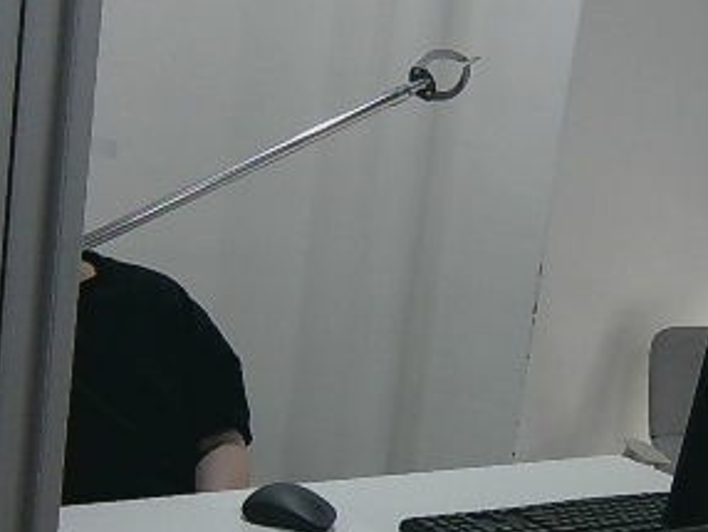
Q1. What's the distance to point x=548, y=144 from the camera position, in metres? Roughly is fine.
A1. ~2.26 metres.

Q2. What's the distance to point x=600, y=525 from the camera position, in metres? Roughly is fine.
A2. ~1.34 metres.

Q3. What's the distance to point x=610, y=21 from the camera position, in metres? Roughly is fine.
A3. ~2.31 metres.

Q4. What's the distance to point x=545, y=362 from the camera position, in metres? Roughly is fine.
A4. ~2.34 metres.

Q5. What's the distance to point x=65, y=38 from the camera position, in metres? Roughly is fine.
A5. ~0.48 metres.

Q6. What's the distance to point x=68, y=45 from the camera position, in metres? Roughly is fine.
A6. ~0.48 metres.

